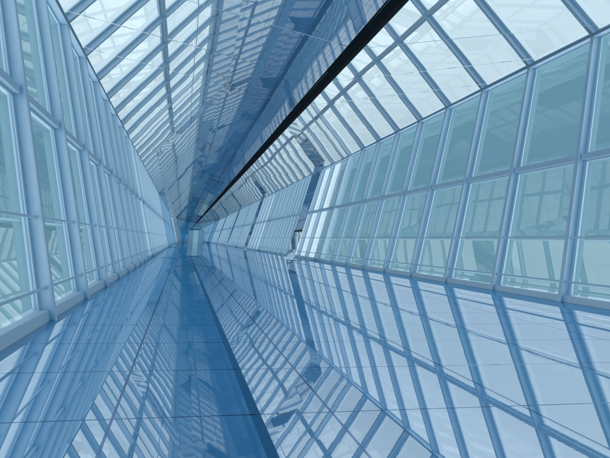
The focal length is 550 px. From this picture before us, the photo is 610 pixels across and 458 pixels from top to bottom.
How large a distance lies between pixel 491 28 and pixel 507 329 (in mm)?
4448

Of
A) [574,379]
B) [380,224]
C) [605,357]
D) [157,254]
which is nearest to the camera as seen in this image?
[574,379]

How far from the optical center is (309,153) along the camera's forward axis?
21458mm

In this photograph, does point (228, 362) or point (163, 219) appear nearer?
point (228, 362)

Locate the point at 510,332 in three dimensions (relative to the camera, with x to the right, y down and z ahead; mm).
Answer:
(1952, 925, 5790)

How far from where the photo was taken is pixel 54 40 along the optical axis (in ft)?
80.7

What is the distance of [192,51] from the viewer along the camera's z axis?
9600 mm

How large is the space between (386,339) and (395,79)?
21.6 ft

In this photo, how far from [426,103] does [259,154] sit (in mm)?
7677

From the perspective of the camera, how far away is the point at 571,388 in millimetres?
3665

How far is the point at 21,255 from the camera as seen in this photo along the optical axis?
18511mm

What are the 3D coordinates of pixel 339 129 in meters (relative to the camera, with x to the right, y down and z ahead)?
(1.03, -2.84, 16.28)

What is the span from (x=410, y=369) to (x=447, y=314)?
10.6 feet

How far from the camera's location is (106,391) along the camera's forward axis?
331 cm

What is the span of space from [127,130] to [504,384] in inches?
730

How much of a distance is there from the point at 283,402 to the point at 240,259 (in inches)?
813

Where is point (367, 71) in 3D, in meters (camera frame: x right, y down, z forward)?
(1.12, -2.70, 9.46)

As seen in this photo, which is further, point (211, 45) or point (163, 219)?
point (163, 219)

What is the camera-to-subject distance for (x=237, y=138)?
55.6 ft

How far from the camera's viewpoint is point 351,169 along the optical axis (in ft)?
137

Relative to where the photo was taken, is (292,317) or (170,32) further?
(170,32)

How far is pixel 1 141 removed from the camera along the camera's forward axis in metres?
22.6

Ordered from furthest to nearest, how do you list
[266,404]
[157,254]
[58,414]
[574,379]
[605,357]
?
[157,254], [605,357], [574,379], [266,404], [58,414]
